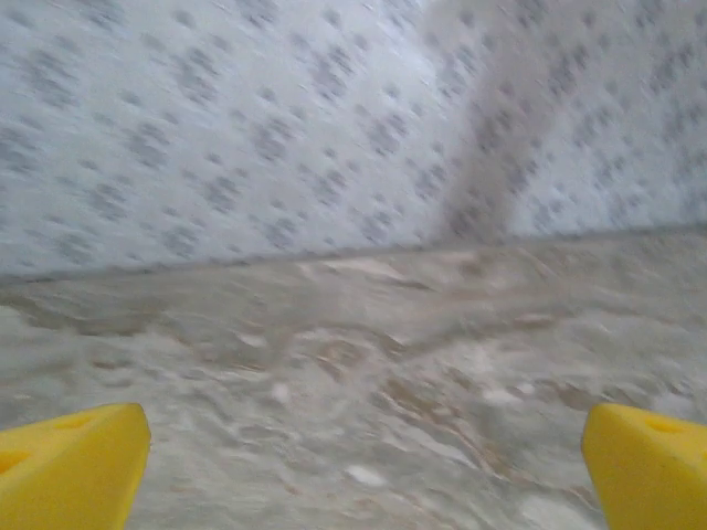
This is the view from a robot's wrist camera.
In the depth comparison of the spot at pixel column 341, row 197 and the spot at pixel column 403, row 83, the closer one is the spot at pixel column 403, row 83.
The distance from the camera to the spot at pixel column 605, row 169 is 53.2cm.
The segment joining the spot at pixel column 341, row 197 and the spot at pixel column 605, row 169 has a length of 32.9cm.
